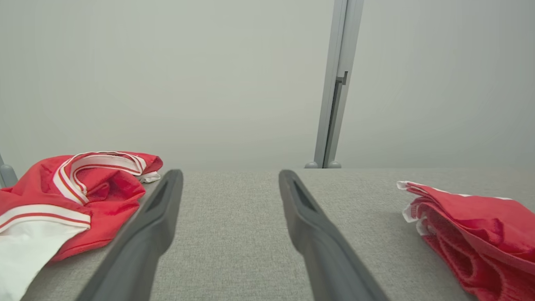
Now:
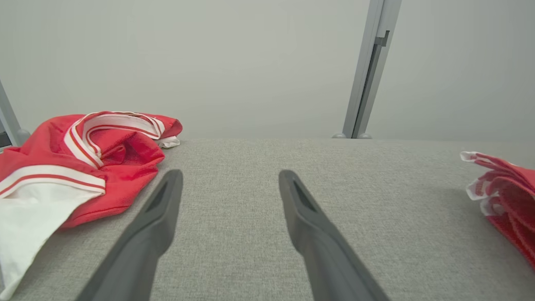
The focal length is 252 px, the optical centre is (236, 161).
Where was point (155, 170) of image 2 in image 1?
[137, 205]
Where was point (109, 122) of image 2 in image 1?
[95, 162]
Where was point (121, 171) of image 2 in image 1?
[105, 206]
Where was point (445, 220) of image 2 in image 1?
[387, 241]
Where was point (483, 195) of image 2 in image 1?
[416, 218]
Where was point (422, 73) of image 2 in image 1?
[380, 107]
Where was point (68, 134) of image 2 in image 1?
[56, 174]
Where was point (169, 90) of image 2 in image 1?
[152, 126]
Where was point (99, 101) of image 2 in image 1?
[84, 136]
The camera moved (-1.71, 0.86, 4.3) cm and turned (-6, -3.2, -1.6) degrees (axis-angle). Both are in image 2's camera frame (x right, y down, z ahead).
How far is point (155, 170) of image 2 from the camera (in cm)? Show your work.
Match in image 1: (137, 205)
Lens distortion: small
With the camera's turn undone = (137, 205) rotated by (6, 3.2, 1.6) degrees = (153, 175)
Shift in y = 175 - 170 = 5 px, too small to triangulate
Depth by eye ~ 31.6 cm
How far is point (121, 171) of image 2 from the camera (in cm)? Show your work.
Match in image 1: (105, 206)
Lens distortion: small
With the camera's turn undone = (105, 206) rotated by (6, 3.2, 1.6) degrees = (123, 175)
Shift in y = 175 - 171 = 4 px, too small to triangulate
Depth by eye ~ 29.6 cm
